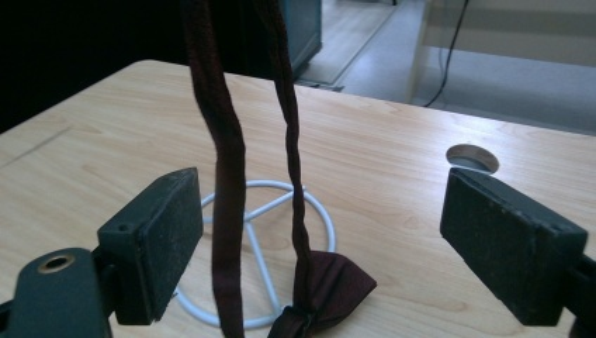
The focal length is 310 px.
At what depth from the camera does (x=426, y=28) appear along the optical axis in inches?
49.76

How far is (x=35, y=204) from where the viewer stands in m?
0.30

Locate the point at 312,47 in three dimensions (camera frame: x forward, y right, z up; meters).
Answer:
(2.060, 0.103, 0.819)

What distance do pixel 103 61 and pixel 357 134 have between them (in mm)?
824

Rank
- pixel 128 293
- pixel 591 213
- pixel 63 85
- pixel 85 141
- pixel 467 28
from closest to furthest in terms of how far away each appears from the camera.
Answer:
pixel 128 293 < pixel 591 213 < pixel 85 141 < pixel 63 85 < pixel 467 28

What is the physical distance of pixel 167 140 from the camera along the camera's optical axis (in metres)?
0.36

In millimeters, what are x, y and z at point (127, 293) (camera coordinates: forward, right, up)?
(65, -37, -27)

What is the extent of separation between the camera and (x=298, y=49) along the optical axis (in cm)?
190.1

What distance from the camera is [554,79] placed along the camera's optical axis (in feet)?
5.24

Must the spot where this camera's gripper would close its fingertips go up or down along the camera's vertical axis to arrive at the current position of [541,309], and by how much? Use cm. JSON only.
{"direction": "down", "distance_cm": 2.4}

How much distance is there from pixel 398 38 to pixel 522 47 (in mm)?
1177

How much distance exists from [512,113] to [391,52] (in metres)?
0.89

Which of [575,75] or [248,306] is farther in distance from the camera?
[575,75]

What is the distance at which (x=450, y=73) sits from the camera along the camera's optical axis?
171.3cm

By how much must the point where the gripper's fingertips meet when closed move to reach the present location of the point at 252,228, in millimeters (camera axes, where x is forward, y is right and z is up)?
(125, -44, -40)

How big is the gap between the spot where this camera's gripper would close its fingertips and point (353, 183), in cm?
18.8

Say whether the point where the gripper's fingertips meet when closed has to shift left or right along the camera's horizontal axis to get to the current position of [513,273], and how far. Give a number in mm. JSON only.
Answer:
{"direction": "right", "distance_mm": 42}

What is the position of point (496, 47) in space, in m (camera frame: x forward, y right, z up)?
(1.166, 0.767, 0.467)

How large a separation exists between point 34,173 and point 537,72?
215.5 centimetres

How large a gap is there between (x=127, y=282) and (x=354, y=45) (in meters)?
2.32

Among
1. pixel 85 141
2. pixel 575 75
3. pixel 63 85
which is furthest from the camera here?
pixel 575 75

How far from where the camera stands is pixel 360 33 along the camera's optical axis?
91.36 inches

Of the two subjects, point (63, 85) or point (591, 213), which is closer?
point (591, 213)

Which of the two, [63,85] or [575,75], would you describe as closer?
[63,85]

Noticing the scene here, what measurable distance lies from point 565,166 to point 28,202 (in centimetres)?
52.9

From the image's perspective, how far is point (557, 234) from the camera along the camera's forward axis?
6.1cm

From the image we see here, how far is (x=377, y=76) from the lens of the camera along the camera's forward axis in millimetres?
1805
